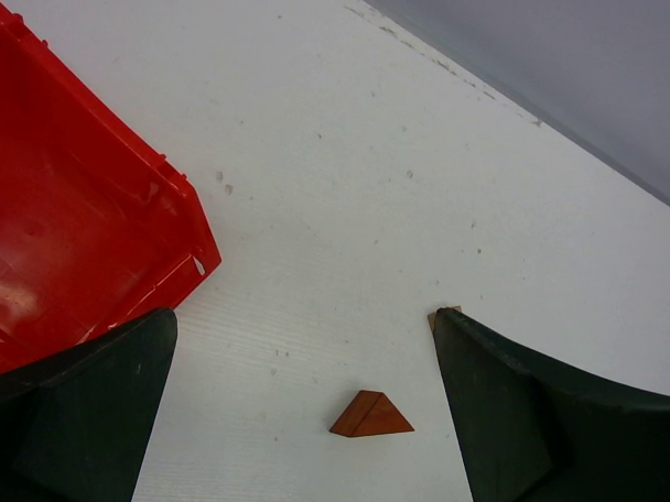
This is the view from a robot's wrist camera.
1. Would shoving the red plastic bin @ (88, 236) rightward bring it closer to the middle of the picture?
yes
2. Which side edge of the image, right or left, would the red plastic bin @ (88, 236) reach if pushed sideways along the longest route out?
right
